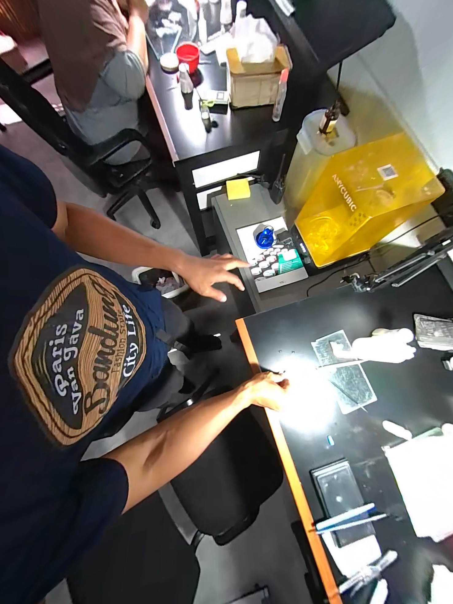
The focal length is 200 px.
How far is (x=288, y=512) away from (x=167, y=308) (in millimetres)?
1664

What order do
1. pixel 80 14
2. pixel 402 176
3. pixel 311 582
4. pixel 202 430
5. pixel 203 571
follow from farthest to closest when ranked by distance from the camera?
pixel 203 571, pixel 311 582, pixel 80 14, pixel 402 176, pixel 202 430

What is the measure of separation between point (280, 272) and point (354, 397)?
1.582ft

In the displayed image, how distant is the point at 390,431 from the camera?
497 mm

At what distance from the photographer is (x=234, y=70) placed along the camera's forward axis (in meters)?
0.654

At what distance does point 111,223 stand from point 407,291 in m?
0.785

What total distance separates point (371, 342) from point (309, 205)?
2.131 feet

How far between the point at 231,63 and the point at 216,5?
445 millimetres

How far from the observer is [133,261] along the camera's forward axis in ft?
1.305

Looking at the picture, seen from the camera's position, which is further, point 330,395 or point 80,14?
point 80,14

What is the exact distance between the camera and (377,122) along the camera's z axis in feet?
2.316

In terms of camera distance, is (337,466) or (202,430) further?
(337,466)

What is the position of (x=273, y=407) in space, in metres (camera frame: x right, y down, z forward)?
(0.110, 0.244, 0.461)

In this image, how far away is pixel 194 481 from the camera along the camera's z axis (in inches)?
31.59

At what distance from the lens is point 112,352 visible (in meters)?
0.299

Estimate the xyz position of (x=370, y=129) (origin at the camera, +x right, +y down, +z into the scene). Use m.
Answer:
(0.533, -0.637, 0.734)

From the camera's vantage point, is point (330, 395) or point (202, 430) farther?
point (330, 395)

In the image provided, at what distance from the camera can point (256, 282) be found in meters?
0.807

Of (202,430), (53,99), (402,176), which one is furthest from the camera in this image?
(53,99)

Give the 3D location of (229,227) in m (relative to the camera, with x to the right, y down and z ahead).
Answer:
(0.013, -0.366, 0.978)

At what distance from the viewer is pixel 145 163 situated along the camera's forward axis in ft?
3.586

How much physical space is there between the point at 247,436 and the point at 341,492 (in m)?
0.485

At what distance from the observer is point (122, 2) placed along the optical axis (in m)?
0.750
